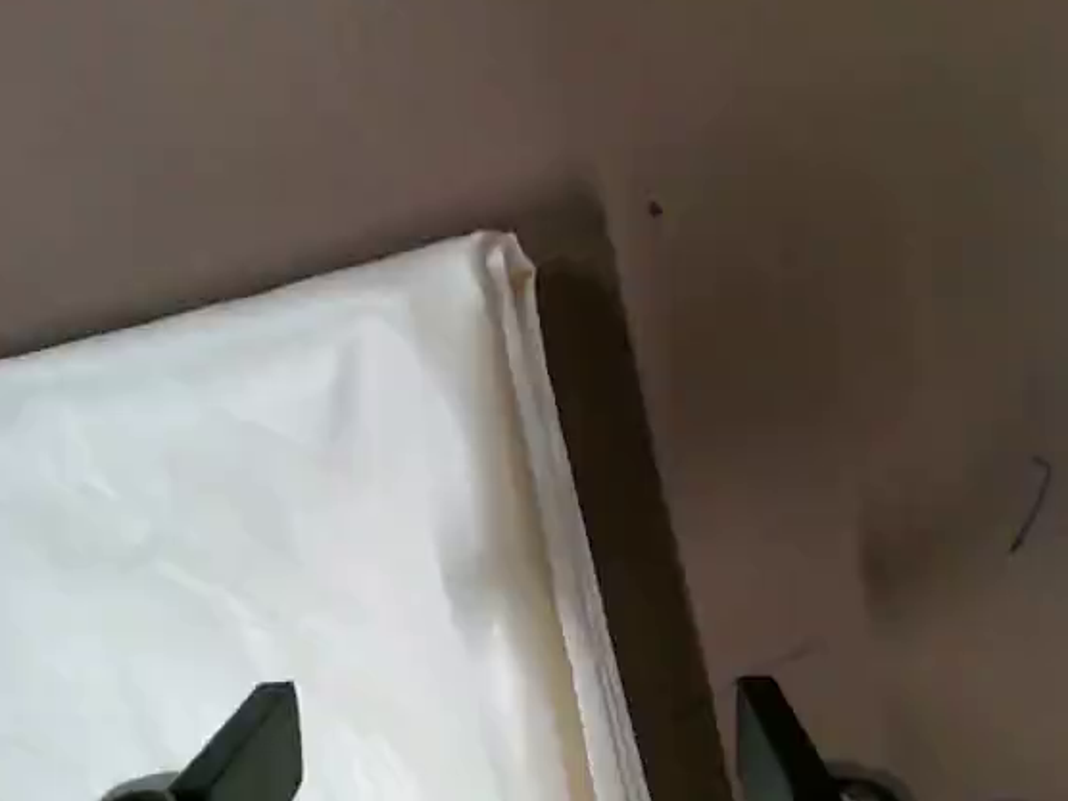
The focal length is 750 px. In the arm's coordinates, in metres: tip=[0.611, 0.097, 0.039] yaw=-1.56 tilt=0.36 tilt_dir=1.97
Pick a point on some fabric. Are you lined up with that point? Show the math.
Fabric: at (304, 483)
Where the gripper would land: (562, 629)
Gap right in the picture ≈ -0.075 m
Gap up in the picture ≈ 0.028 m
Picture right, in the arm's axes = (cos(yaw), sin(yaw)) = (cos(-1.56), sin(-1.56)) = (0.011, -1.000)
Picture up, in the arm's axes = (-sin(yaw), cos(yaw)) = (1.000, 0.011)
Move = gap right × picture right + gap up × picture up = -0.075 × (0.011, -1.000) + 0.028 × (1.000, 0.011) = (0.027, 0.075) m
New position = tip + move = (0.611, 0.097) + (0.027, 0.075) = (0.638, 0.172) m
Distance to move = √(0.027² + 0.075²) = 0.080 m
Lined up (within 0.02 m)? 0.080 ≥ 0.02, so no
